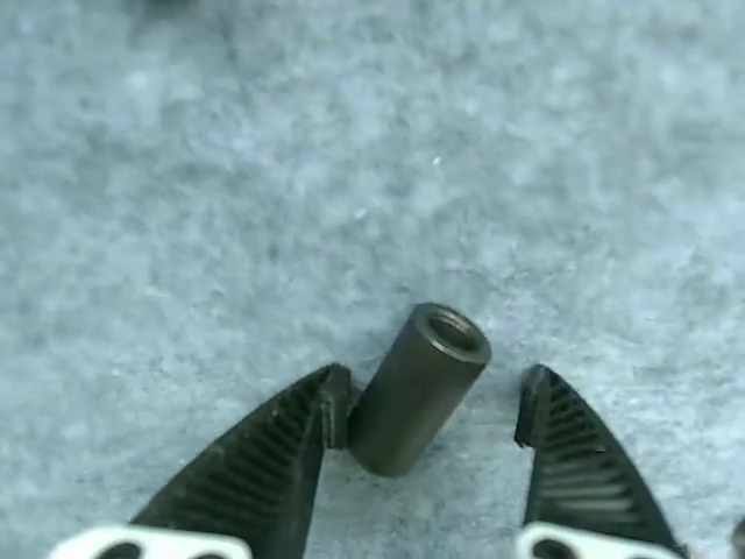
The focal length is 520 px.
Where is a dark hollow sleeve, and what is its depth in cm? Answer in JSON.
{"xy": [416, 386], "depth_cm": 9.9}
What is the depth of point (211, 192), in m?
0.092
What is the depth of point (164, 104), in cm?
8.5
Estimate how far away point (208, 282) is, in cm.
10.1
